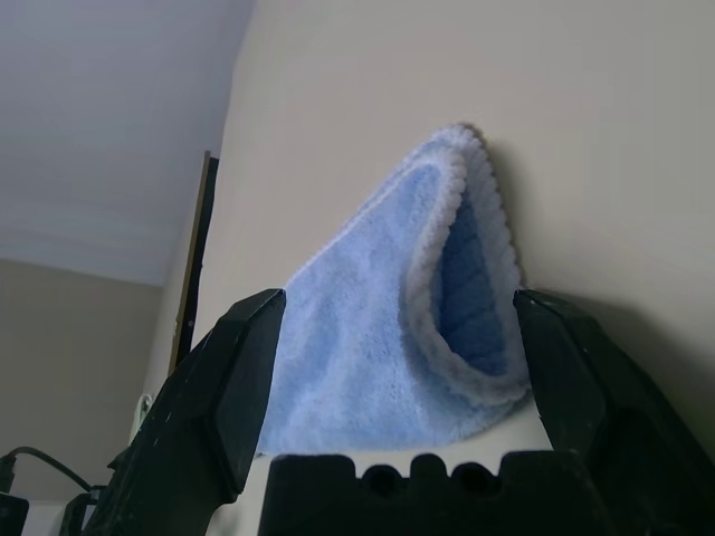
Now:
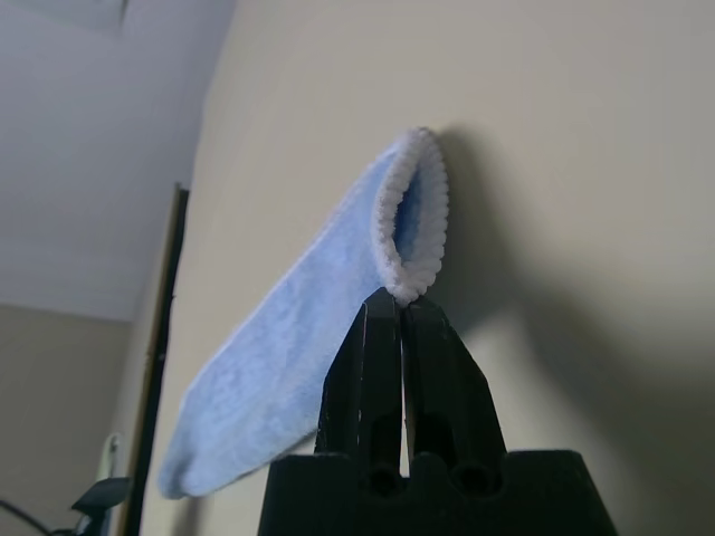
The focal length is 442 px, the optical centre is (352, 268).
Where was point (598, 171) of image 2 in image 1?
[673, 181]
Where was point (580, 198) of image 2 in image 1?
[647, 211]
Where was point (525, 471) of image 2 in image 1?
on the gripper
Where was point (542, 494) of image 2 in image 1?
on the gripper
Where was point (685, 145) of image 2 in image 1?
out of view
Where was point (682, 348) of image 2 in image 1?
out of view
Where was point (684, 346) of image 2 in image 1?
out of view
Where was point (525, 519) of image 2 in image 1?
on the gripper
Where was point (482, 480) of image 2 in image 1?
on the gripper
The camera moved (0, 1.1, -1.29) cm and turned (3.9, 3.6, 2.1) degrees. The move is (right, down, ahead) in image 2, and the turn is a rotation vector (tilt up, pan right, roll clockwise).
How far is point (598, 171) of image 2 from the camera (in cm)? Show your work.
Same point in image 1: (673, 181)
Lens distortion: small
Without the rotation = (673, 181) rotated by (-3.9, -3.6, -2.1) degrees = (626, 204)
Disparity in y = 204 - 171 = 33 px
Pixels from centre = 204 - 268 = -64 px
Depth = (focal length * move down - pixels from centre * move ahead) / disparity = (442 * 1.1 - (-64) * (-1.29)) / 33 = (486.2 - 82.56) / 33 = 403.64 / 33 = 12.2 cm
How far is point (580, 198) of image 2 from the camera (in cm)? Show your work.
Same point in image 1: (647, 211)
Lens distortion: small
Without the rotation = (647, 211) rotated by (-3.9, -3.6, -2.1) degrees = (605, 233)
Disparity in y = 233 - 198 = 35 px
Pixels from centre = 233 - 268 = -35 px
Depth = (focal length * move down - pixels from centre * move ahead) / disparity = (442 * 1.1 - (-35) * (-1.29)) / 35 = (486.2 - 45.15) / 35 = 441.05 / 35 = 12.6 cm
